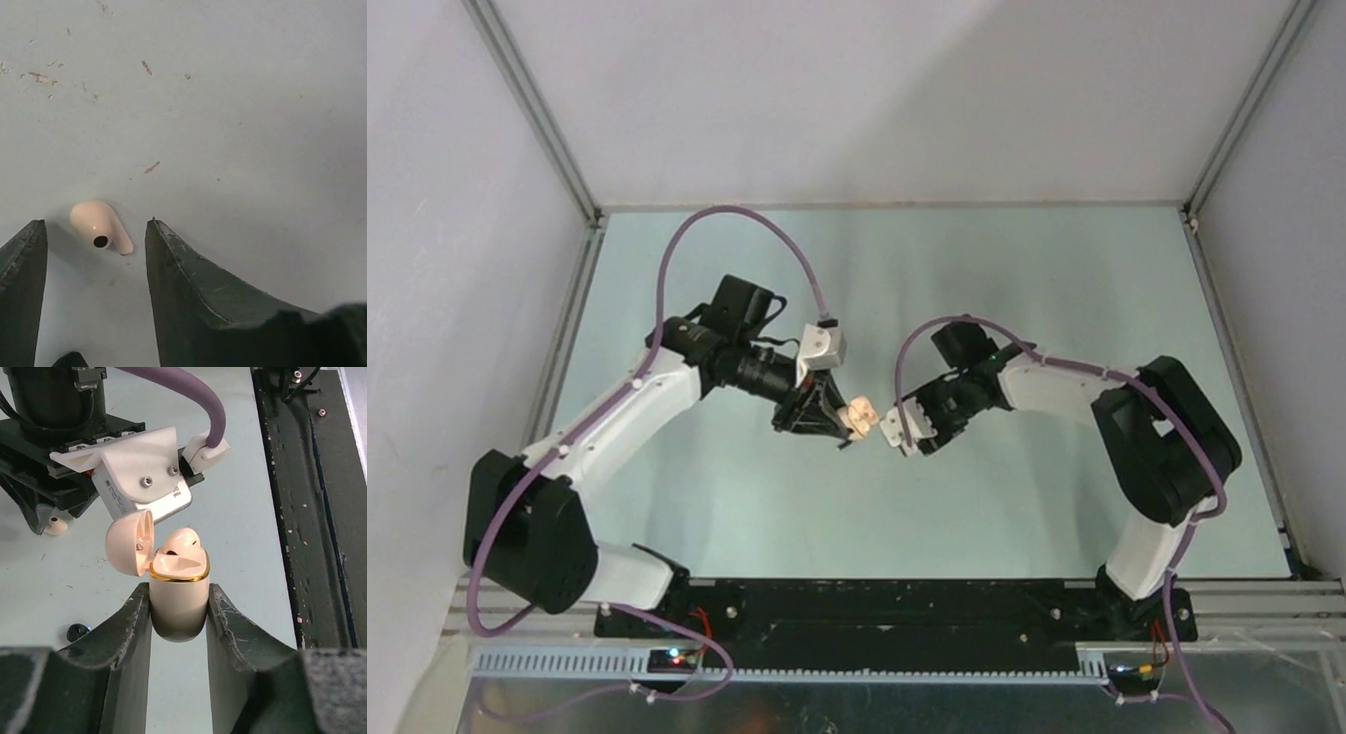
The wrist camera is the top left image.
> So how far is the loose cream bean-shaped earbud located at (97,223) from the point at (154,172) in millimeters?
32
> Camera-to-point at (154,172) range in millimeters?
164
> Does the loose cream bean-shaped earbud located at (97,223) fall at a range of less than 200mm from the camera?
yep
> I need to know which of the point at (264,8) and the point at (265,185) is farther from the camera.
point at (265,185)
> Check the photo: how much farther is the point at (250,220) than the point at (90,264) in millimeters?
38
> In this picture, how far from the camera is the point at (244,92) in millimeters?
176
> What distance separates the point at (264,8) from the point at (90,264) in millimeters?
119
